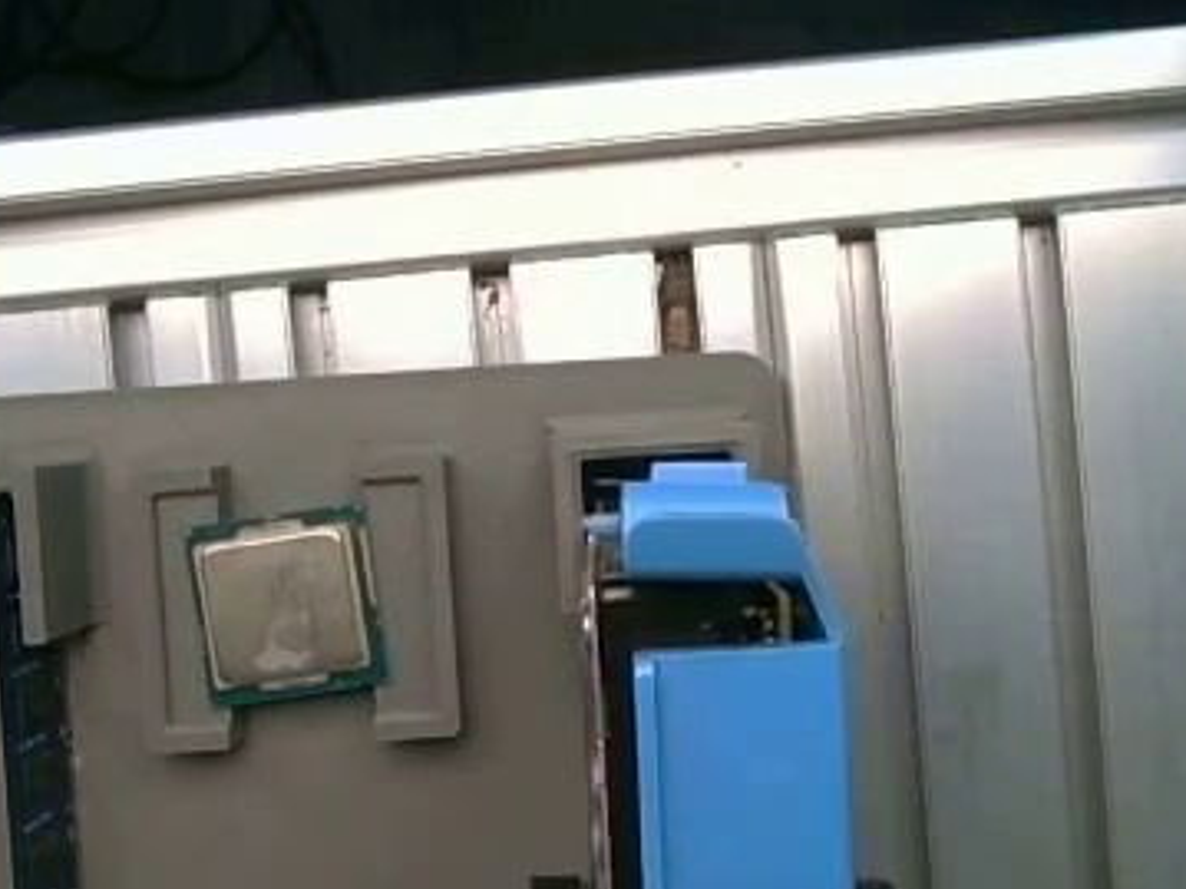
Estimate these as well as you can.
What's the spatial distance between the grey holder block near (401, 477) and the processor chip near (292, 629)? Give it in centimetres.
The real-world distance between the grey holder block near (401, 477) and the processor chip near (292, 629) is approximately 3.8 centimetres.
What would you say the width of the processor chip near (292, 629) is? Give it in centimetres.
Side to side, the width of the processor chip near (292, 629) is about 3.5 centimetres.
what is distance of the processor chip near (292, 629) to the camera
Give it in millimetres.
The depth of the processor chip near (292, 629) is 265 millimetres.
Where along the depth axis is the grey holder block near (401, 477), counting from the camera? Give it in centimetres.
In this image, the depth of the grey holder block near (401, 477) is roughly 26.8 centimetres.
